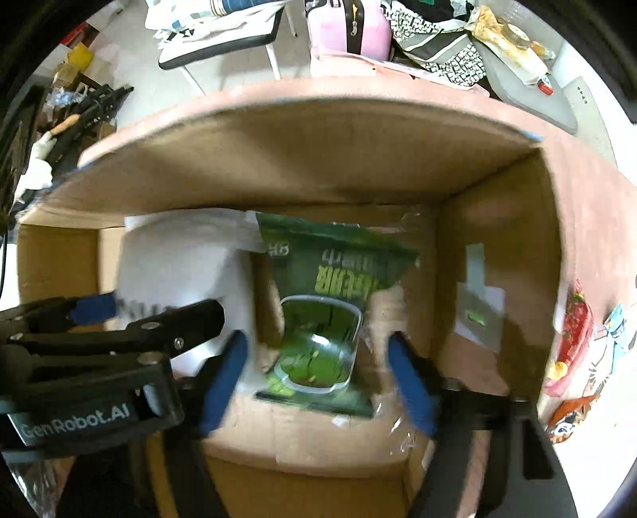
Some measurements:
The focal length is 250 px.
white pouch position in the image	179,262
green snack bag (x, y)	322,318
